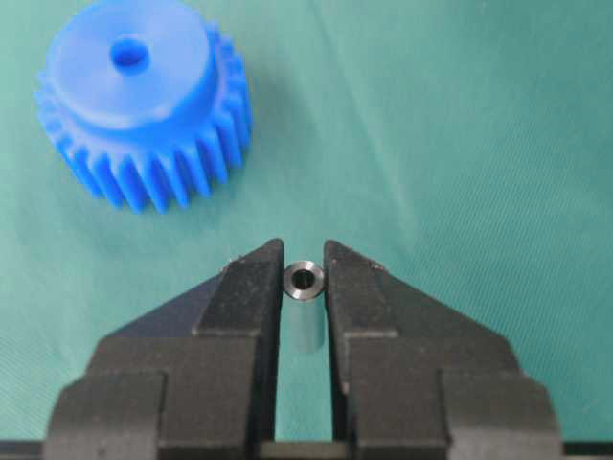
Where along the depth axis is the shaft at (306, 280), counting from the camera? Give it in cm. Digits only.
15.4
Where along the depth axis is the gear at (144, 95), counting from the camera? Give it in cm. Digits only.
21.6
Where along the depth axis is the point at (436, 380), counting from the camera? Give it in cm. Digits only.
8.2
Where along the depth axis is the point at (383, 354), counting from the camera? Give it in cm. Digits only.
9.0
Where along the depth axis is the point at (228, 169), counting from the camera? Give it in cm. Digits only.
25.5
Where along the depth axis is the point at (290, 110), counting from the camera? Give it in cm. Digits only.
26.6
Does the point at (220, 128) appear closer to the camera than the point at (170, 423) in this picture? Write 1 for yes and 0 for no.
0
